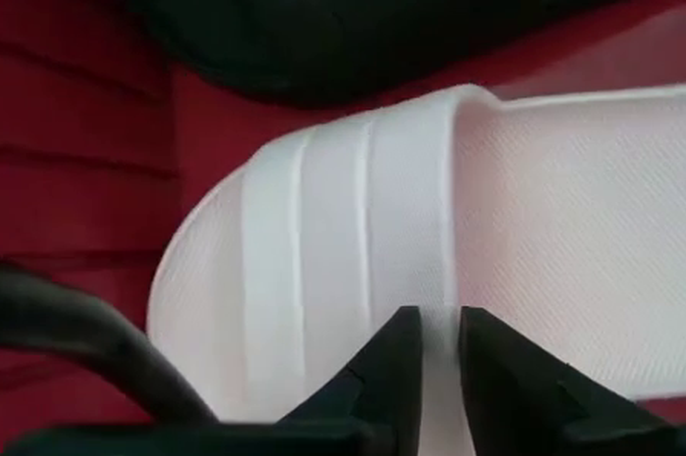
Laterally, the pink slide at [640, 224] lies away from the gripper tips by 0.055 meters right.
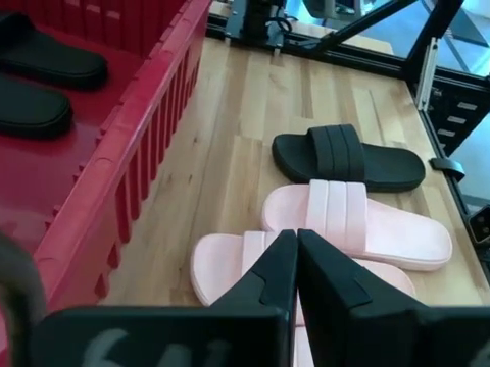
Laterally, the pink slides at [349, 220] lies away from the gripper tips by 0.084 meters right.
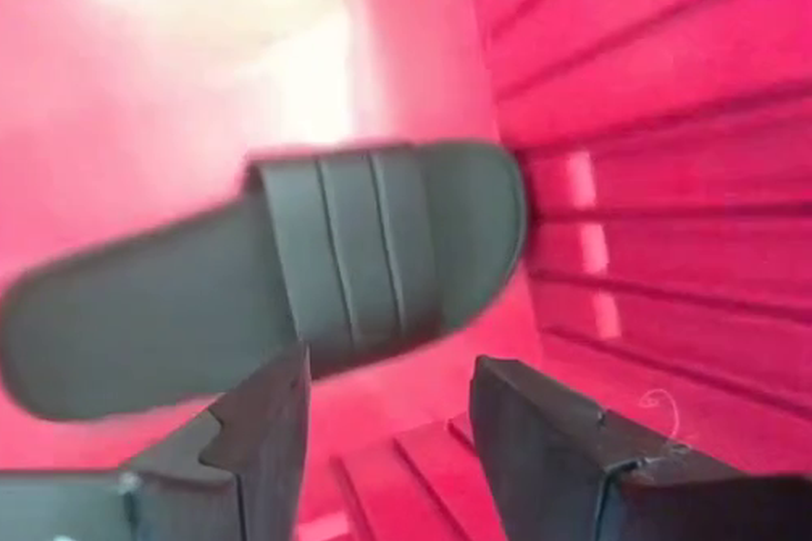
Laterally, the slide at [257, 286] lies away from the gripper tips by 0.050 meters left.
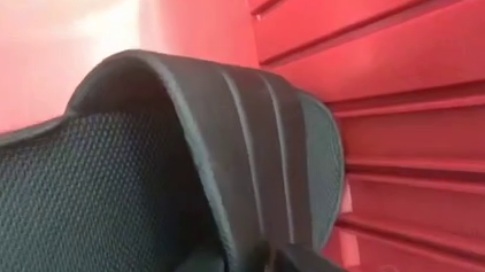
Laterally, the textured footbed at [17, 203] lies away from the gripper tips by 0.055 meters left.
